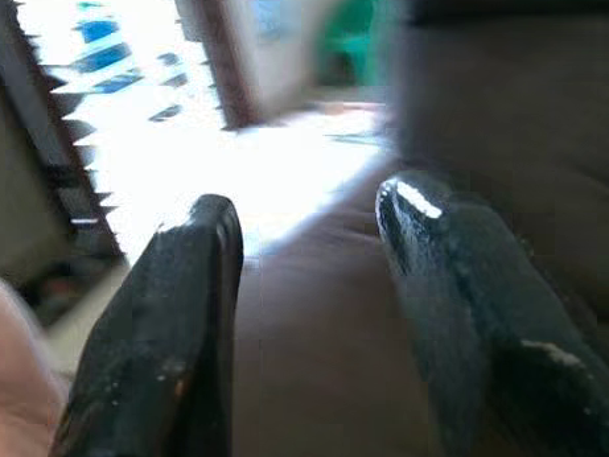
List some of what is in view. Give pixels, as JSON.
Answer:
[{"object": "bright doorway", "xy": [122, 49]}]

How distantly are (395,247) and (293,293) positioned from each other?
16.18 inches

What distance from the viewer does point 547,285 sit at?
64mm

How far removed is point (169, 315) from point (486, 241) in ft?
0.133

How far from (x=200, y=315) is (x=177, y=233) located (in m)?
0.016

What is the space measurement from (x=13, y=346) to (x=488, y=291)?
0.631 ft

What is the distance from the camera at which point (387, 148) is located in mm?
728

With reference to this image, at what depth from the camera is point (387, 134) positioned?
0.721m

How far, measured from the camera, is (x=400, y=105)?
687 millimetres

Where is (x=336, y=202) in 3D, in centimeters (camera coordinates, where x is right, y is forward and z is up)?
(3.7, 65.3, 3.3)

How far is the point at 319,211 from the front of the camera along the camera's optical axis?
0.640 meters

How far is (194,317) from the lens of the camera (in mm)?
59

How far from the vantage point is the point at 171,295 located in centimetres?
6.1

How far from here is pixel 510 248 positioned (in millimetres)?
68

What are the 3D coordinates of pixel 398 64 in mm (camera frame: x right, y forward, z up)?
(120, 697, 216)
